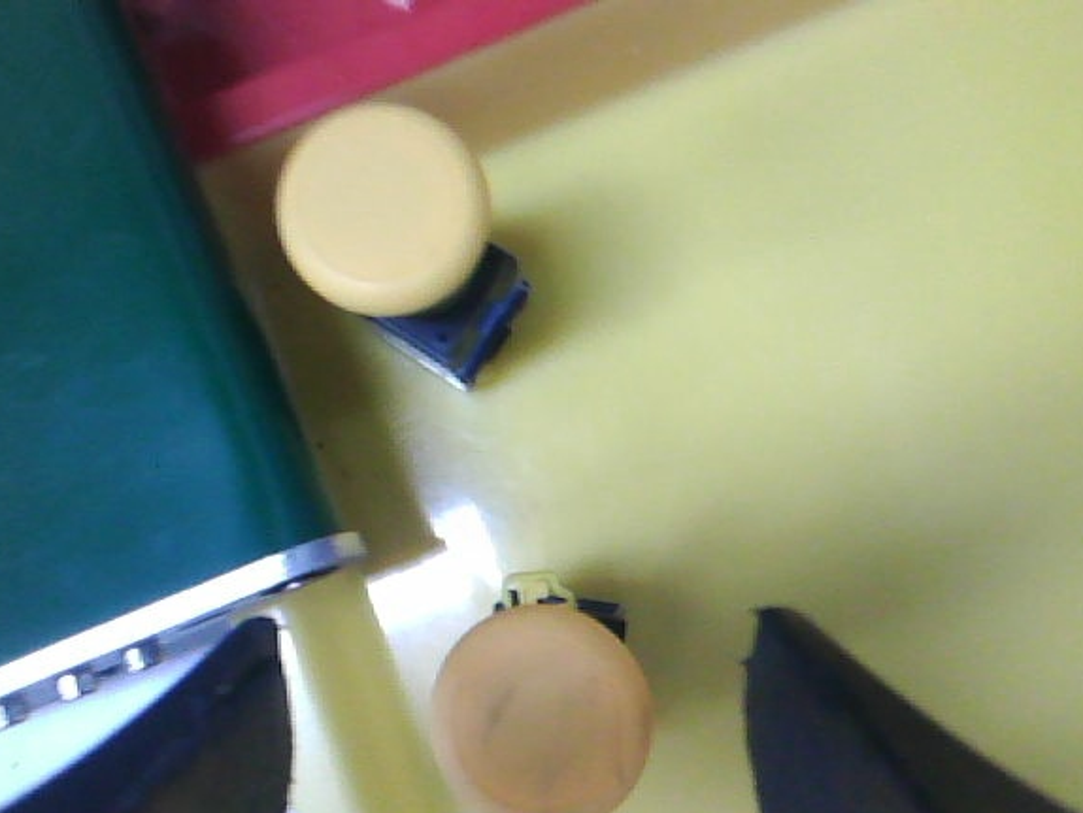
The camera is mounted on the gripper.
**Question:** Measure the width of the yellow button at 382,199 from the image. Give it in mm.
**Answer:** My estimate is 39mm.

